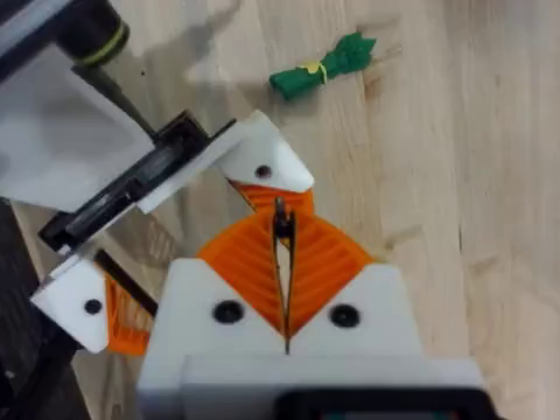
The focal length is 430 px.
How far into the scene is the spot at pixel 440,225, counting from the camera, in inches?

19.1 in

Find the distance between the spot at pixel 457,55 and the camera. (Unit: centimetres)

44.0 cm

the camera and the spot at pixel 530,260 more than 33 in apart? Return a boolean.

false

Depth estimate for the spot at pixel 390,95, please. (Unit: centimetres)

43.8 cm

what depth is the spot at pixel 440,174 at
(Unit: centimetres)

46.9 cm

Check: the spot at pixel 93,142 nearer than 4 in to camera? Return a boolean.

false

